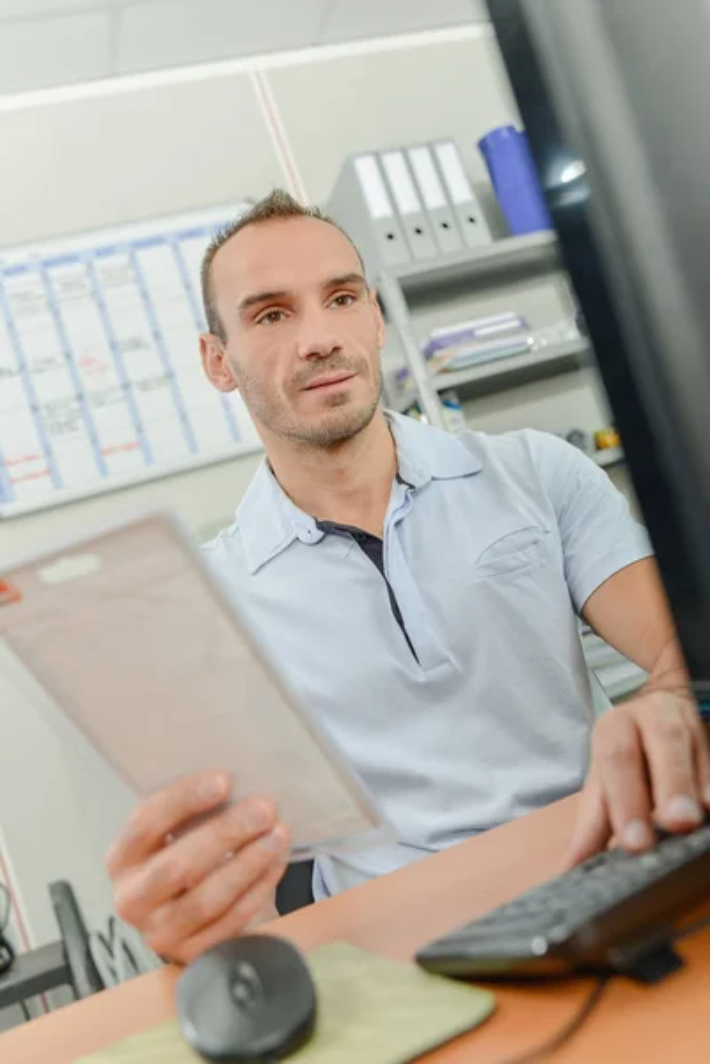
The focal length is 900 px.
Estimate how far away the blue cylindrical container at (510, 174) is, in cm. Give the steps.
Edges: (497, 127), (530, 234)
Physical size ≈ 27.9 cm
Size in pixels = √((530 − 497)² + (234 − 127)²) = 112 px
Depth = focal length × physical size ÷ size in pixels = 900 × 27.9 ÷ 112 = 224.2 cm
